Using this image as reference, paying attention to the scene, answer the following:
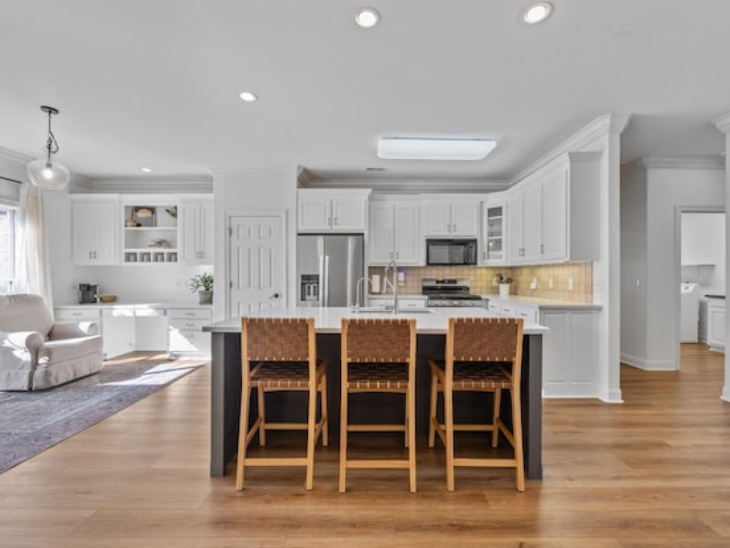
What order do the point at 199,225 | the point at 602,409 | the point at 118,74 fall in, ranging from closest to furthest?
the point at 118,74 < the point at 602,409 < the point at 199,225

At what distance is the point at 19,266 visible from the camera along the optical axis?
4806 mm

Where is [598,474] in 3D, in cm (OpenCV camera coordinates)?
(139, 119, 229)

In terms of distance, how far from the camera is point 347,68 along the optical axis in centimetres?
265

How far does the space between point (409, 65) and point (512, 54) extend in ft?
2.19

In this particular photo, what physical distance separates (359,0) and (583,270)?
339 centimetres

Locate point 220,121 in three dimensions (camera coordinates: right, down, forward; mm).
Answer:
(-1361, -1436, 3612)

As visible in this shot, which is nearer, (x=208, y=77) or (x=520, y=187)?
(x=208, y=77)

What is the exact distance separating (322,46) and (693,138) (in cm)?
409

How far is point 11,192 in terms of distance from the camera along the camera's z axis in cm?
474

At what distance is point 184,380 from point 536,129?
460 centimetres

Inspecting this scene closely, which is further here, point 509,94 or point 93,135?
point 93,135

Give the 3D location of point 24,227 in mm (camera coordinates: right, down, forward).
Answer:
(-4249, -587, 4811)

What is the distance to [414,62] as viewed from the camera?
2597 millimetres

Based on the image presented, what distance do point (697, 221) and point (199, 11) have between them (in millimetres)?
8342

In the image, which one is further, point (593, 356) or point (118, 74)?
point (593, 356)

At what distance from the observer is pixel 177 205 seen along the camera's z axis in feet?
18.4

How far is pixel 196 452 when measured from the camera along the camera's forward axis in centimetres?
259

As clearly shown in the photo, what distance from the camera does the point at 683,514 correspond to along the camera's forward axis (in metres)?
1.91

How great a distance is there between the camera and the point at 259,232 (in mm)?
5146

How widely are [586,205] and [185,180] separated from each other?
545 cm

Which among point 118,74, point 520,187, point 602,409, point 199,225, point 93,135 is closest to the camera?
point 118,74

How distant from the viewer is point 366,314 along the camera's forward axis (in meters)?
2.70
